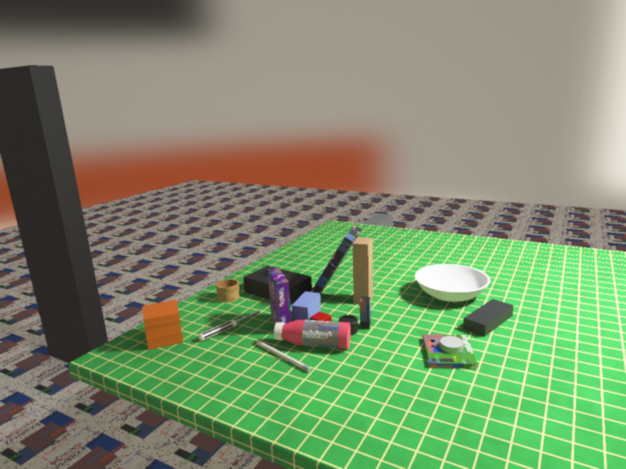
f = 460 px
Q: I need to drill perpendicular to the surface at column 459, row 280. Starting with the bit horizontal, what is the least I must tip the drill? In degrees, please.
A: 50
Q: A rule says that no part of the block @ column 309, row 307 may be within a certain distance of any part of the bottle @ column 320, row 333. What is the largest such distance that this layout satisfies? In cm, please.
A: 3
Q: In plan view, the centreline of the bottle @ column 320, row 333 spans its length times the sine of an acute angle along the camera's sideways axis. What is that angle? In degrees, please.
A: 78
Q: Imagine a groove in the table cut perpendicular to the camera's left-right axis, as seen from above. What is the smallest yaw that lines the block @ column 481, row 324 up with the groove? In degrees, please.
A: 48
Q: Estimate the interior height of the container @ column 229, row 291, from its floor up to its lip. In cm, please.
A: 3
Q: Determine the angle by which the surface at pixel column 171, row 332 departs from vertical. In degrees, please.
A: 0
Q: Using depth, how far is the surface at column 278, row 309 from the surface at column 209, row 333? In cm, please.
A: 14
